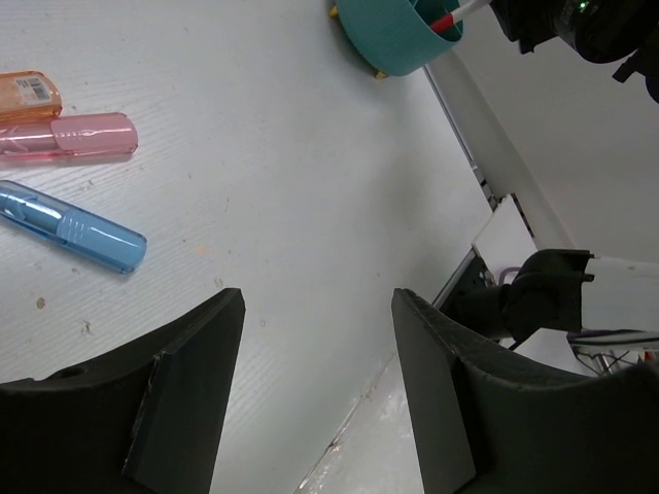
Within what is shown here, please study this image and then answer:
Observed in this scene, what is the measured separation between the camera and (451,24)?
17.71 inches

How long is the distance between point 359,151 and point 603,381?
423mm

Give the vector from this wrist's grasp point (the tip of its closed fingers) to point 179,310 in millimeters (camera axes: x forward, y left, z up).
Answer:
(121, 97, -22)

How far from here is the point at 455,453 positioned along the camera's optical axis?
7.5cm

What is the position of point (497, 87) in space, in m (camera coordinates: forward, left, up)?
(0.637, -0.264, 0.263)

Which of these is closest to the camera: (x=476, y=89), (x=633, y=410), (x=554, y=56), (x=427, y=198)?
(x=633, y=410)

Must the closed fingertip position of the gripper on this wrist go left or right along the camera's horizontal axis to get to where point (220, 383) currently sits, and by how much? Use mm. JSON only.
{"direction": "left", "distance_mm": 27}

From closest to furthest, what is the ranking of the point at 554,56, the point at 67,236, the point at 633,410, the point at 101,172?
the point at 633,410 → the point at 67,236 → the point at 101,172 → the point at 554,56

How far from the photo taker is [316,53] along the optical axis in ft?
1.424

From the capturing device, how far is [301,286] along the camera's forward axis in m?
0.345

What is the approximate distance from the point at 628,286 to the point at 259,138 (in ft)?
1.164

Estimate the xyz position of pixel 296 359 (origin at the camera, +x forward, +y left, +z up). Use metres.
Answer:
(0.324, 0.029, -0.086)

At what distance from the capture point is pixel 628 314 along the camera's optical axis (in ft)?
1.196

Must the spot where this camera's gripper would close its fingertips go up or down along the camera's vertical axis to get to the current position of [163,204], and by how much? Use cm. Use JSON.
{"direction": "up", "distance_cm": 5.0}

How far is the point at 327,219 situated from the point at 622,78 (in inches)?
10.07

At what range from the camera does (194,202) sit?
0.297 m

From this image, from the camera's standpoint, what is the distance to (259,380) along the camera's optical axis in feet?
0.979

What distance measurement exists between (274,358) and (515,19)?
381 mm

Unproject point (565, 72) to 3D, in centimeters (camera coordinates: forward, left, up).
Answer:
(58.3, -34.2, 26.4)

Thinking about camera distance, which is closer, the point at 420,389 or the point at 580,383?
the point at 580,383

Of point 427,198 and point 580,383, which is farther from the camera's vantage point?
point 427,198

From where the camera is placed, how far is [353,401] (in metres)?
0.354

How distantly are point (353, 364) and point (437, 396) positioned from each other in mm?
285

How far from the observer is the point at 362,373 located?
36.9 cm

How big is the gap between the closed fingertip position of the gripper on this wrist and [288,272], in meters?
0.193

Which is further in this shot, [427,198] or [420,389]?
[427,198]

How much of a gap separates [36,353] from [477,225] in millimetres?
538
